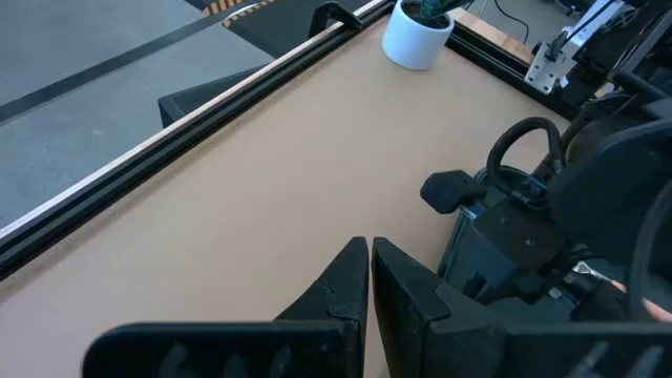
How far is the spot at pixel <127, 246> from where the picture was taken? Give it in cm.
It's about 31.1 cm away.
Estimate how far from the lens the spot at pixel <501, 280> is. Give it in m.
It's about 0.234 m away.
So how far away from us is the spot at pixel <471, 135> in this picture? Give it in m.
That's 0.514 m.
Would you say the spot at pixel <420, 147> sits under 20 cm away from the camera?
No.
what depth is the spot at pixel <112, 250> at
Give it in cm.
30.5 cm.
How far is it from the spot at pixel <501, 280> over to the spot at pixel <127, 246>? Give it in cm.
31.7 cm or so.
